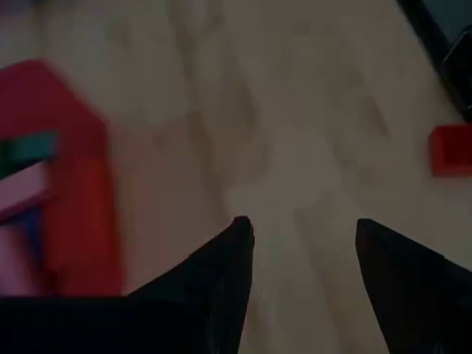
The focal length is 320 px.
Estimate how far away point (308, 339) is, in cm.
21.7
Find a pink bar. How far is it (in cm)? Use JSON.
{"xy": [19, 192], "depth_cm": 24.1}
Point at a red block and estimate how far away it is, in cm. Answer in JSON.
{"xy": [460, 155], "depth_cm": 21.7}
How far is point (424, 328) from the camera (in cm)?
6.8
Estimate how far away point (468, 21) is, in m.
0.27
